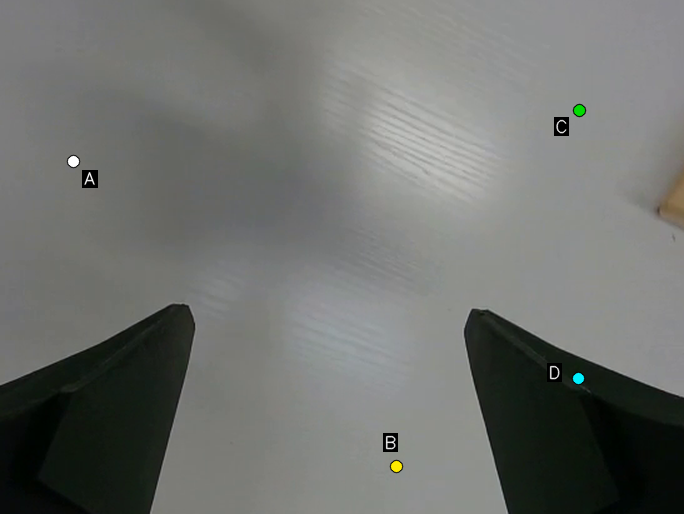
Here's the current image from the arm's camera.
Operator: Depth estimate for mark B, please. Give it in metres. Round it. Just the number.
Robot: 0.33
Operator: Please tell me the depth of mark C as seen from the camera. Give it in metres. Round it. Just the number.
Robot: 0.26
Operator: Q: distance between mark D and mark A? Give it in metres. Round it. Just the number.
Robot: 0.24
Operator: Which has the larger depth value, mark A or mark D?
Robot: mark A
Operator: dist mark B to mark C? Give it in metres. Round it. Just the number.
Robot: 0.24
